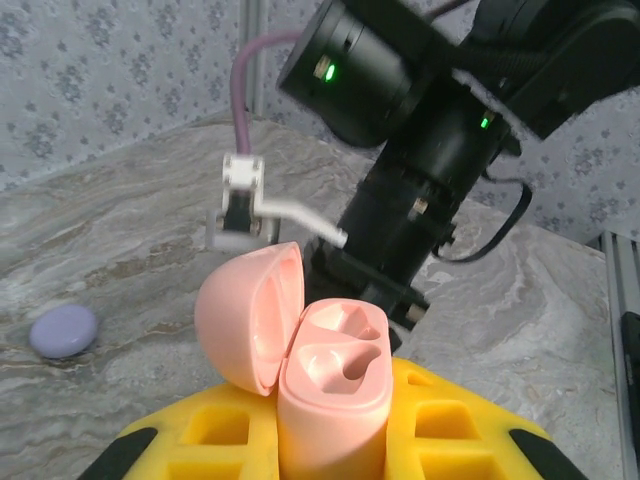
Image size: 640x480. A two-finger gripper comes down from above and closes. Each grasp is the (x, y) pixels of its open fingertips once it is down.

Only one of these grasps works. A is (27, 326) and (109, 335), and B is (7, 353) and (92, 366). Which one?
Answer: A

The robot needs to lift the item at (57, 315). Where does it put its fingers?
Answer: [[18, 354], [110, 316]]

